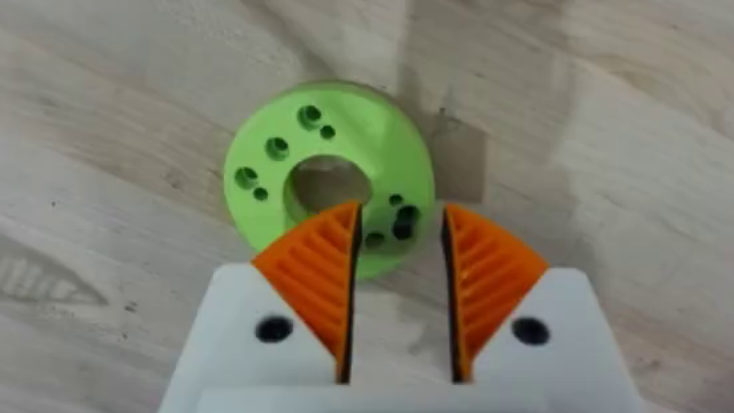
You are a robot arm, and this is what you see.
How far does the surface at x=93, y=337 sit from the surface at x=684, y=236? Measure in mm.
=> 310
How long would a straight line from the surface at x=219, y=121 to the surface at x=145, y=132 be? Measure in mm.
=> 34
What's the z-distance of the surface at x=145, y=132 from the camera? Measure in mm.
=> 220
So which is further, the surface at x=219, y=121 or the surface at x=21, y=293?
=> surface at x=21, y=293
